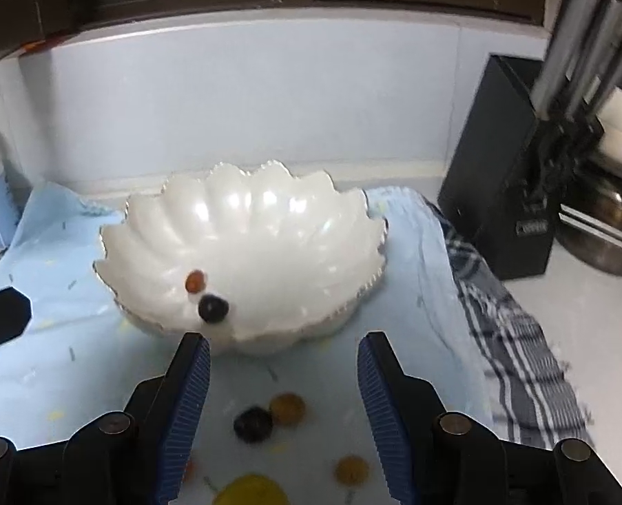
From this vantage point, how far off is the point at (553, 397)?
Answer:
Its depth is about 311 mm.
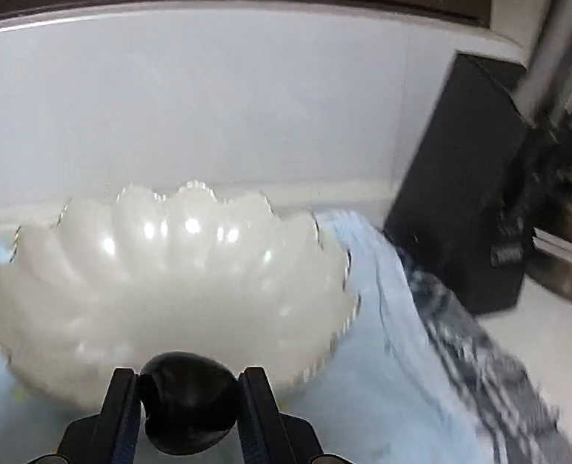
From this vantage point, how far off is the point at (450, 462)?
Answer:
Its depth is about 257 mm.
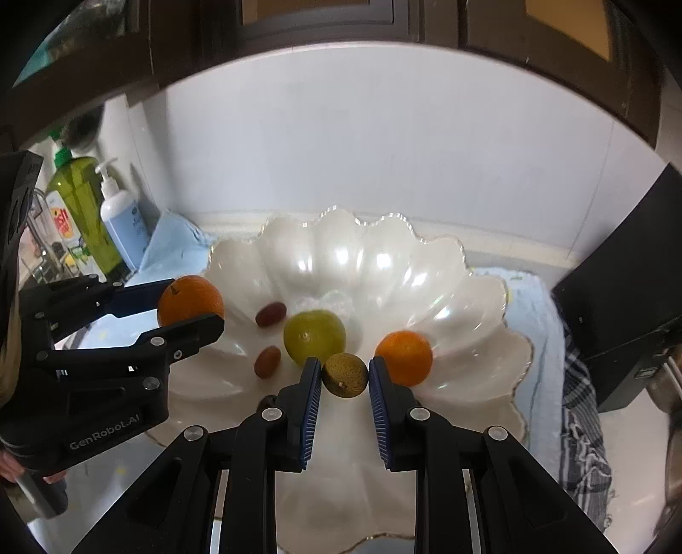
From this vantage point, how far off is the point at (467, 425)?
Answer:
Its depth is about 141 mm.
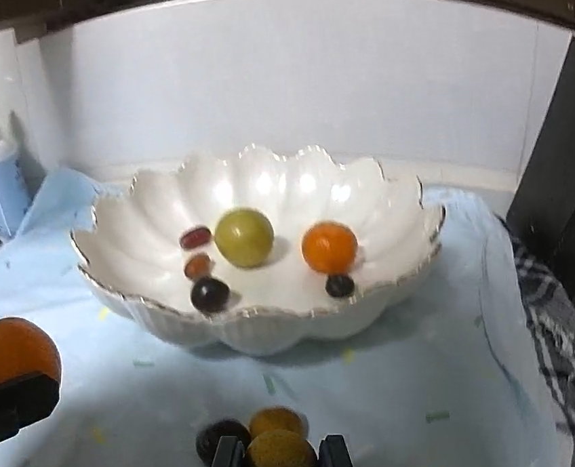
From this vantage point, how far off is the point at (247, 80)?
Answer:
Its depth is about 419 mm.
